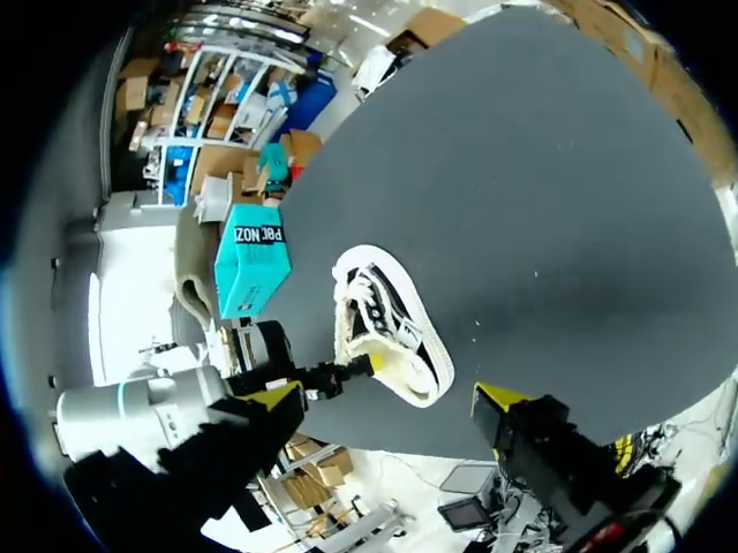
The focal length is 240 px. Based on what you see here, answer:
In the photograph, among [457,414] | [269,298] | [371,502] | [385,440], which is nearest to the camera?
[457,414]

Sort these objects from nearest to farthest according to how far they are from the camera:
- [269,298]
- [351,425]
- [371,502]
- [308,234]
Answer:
[351,425], [308,234], [269,298], [371,502]

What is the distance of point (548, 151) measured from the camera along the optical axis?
0.672 ft

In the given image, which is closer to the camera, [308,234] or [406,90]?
[406,90]

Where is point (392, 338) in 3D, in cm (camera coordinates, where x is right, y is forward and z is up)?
(0.9, 28.3, -5.1)

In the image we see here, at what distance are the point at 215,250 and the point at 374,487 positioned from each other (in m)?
2.518

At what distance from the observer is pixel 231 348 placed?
126.5 cm

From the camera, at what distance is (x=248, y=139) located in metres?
1.914

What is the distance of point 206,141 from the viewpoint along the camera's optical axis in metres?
1.700

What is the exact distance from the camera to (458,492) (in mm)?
784

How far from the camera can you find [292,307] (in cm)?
61.3

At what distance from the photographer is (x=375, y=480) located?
1616mm

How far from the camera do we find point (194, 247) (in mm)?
1500

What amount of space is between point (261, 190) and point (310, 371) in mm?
1789

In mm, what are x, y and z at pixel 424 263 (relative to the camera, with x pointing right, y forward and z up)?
(56, 340, 46)

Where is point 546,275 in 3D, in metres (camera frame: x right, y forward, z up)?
(0.183, 0.232, 0.022)

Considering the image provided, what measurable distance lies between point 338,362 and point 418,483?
163.5 centimetres

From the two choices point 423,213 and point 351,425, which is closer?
point 423,213

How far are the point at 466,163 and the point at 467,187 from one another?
0.120 feet

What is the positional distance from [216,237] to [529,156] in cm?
233.8

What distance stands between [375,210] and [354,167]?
115mm

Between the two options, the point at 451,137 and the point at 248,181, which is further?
the point at 248,181

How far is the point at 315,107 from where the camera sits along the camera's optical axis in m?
1.667
